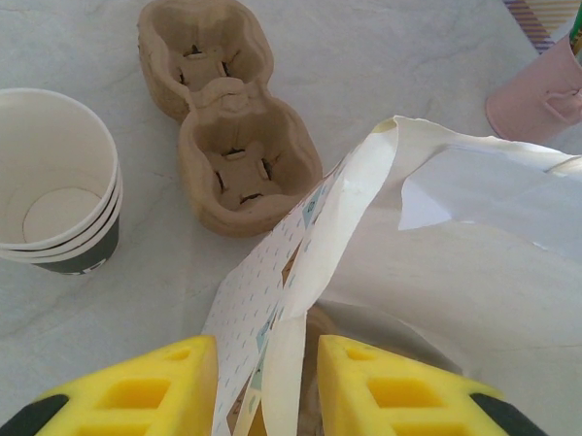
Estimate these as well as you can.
Distance from the end of the fingers to the brown pulp cup carrier, please. I need it in inches. Roughly is fine. Just the number.
10
